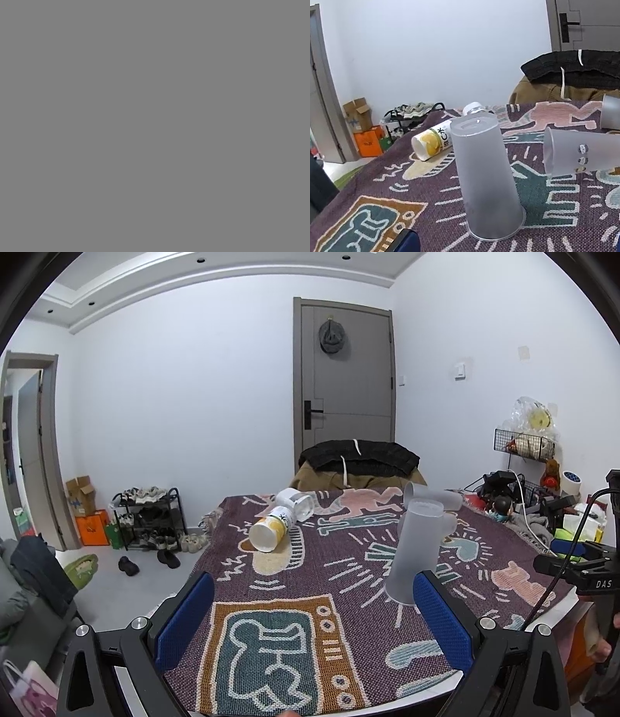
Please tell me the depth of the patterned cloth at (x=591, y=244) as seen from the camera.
Roughly 0.226 m
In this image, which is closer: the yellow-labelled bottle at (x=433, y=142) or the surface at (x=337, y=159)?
The yellow-labelled bottle at (x=433, y=142)
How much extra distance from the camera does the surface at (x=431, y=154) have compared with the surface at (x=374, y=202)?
Roughly 0.110 m
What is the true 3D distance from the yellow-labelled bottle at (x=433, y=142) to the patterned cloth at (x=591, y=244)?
Roughly 0.405 m
